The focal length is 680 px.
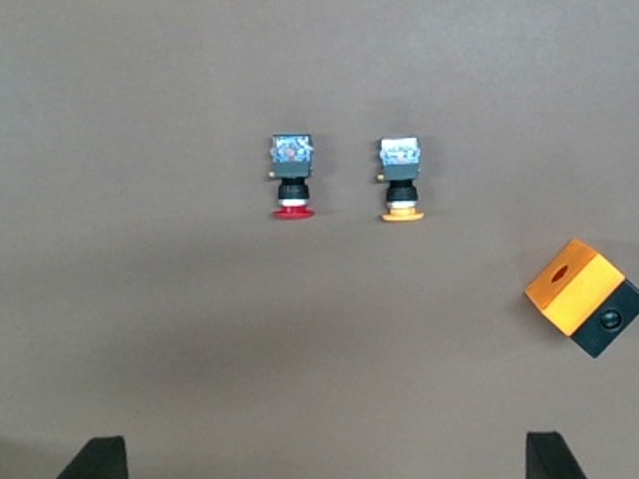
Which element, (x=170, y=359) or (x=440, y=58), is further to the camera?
(x=170, y=359)

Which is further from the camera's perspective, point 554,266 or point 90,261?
point 90,261

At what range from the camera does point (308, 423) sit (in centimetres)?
69.5

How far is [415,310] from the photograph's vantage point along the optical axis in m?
0.665

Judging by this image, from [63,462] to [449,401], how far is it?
397 millimetres

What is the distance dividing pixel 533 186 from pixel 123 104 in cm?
39.8

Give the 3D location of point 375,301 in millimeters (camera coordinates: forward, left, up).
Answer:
(667, -56, -60)

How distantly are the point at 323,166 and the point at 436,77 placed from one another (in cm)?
13.6

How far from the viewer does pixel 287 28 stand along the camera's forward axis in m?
0.625

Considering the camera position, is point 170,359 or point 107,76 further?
point 170,359

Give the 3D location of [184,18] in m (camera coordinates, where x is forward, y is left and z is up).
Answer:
(0.632, 0.125, 0.207)

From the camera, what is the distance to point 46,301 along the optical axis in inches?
27.33

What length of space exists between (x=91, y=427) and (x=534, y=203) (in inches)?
19.51

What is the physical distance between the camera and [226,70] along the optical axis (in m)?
0.637

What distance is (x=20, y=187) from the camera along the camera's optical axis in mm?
676

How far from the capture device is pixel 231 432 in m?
0.703

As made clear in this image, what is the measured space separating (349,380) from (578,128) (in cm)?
33.2

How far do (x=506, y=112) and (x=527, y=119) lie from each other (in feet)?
0.069

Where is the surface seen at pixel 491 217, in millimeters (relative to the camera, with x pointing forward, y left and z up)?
(642, -165, 21)

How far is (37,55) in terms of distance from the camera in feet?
2.133

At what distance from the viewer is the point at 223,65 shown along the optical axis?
63.7 cm
